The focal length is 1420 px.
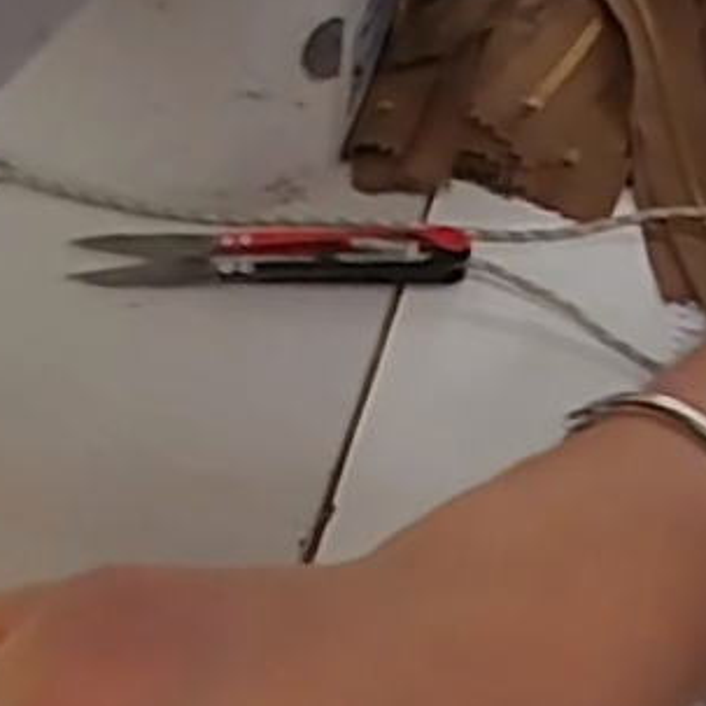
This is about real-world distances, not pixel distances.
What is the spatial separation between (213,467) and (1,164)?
0.123m

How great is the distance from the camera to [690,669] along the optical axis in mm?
259

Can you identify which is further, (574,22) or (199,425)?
(574,22)

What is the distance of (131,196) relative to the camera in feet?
1.325

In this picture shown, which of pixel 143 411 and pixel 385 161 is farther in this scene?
pixel 385 161

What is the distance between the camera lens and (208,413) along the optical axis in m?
0.357

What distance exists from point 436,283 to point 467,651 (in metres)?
0.165

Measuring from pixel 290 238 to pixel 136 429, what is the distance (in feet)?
0.246

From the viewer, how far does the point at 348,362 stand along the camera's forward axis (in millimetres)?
366

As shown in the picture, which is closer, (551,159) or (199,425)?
(199,425)

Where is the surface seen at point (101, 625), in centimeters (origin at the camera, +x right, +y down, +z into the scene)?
(-4.2, 4.5, 23.7)

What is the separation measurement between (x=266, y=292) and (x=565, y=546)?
0.474 feet

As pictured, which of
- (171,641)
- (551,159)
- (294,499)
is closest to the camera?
(171,641)

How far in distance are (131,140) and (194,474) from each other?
0.103 metres

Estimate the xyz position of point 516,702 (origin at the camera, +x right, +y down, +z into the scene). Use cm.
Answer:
(2.7, 5.7, 24.1)

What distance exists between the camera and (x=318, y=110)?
392 mm

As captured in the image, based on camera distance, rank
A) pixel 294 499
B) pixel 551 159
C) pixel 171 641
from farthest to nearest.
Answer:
pixel 551 159 → pixel 294 499 → pixel 171 641

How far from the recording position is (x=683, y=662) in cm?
25.8

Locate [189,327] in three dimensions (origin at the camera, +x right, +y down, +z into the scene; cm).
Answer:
(-4.3, -0.7, 37.5)

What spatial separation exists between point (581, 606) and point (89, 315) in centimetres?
17.3

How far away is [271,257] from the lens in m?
0.389

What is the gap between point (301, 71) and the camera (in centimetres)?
37.8

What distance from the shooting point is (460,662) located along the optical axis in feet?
0.787
